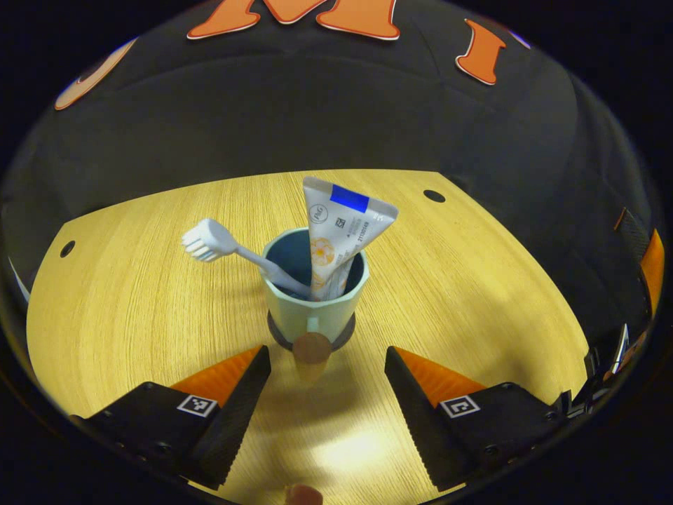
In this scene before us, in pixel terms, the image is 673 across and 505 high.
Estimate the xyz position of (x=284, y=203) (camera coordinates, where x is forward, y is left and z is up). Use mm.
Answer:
(397, 96, 103)

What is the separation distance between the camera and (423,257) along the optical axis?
35.0cm

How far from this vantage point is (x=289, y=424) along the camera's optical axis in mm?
162

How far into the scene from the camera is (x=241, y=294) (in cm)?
27.7

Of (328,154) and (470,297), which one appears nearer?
(470,297)

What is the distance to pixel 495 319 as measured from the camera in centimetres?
27.6

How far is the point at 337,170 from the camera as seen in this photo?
0.478m

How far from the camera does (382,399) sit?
0.624 ft

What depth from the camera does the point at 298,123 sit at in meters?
0.342

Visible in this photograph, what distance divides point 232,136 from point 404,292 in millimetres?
411

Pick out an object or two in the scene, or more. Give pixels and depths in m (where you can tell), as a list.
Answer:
- white toothpaste tube (338,235)
- dark round coaster (279,337)
- white toothbrush (223,247)
- wooden desktop (146,315): 0.229 m
- pale blue-green cup (314,308)

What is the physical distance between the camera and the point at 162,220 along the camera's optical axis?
1.134ft

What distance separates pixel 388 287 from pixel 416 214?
211mm

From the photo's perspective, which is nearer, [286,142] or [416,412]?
[416,412]

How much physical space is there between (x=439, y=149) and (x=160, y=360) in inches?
28.87

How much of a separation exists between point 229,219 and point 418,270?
0.335m

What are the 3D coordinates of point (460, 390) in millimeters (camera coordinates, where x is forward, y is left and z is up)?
(75, -60, -74)

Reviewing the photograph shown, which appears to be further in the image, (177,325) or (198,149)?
(198,149)
